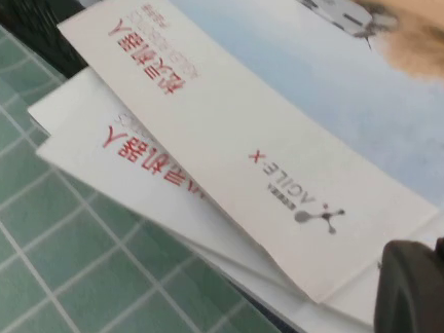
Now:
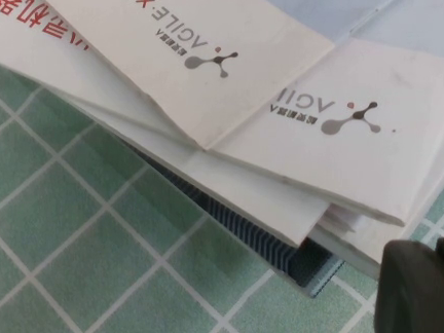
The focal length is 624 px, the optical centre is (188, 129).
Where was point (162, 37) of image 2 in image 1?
[273, 191]
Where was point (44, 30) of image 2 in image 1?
[165, 177]
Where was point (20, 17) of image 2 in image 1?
[144, 165]
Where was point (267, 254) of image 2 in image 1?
out of view
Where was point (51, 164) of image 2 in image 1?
[153, 294]
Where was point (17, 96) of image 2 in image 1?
[124, 224]
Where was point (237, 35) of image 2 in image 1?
[344, 194]
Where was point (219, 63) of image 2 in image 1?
[327, 219]
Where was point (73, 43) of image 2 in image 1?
[190, 191]
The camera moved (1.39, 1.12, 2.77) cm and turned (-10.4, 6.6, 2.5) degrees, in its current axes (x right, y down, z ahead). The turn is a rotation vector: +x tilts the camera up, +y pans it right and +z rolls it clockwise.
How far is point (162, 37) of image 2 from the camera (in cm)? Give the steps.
Match in image 1: (273, 191)
Lens distortion: small
Without the rotation = (273, 191) rotated by (10.4, -6.6, -2.5) degrees = (201, 75)
Disparity in x = 201 − 162 = 39 px
Pixels from centre = 201 − 188 = 13 px
Depth = (focal length × move right − pixels from centre × move ahead) ÷ disparity = (624 × 1.39 − 13 × 2.77) ÷ 39 = (867.36 − 36.01) ÷ 39 = 831.35 ÷ 39 = 21.3 cm
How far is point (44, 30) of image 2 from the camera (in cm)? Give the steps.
Match in image 1: (165, 177)
Lens distortion: small
Without the rotation = (165, 177) rotated by (10.4, -6.6, -2.5) degrees = (92, 66)
Disparity in x = 92 − 44 = 48 px
Pixels from centre = 92 − 188 = -96 px
Depth = (focal length × move right − pixels from centre × move ahead) ÷ disparity = (624 × 1.39 − (-96) × 2.77) ÷ 48 = (867.36 − (-265.92)) ÷ 48 = 1133.28 ÷ 48 = 23.6 cm
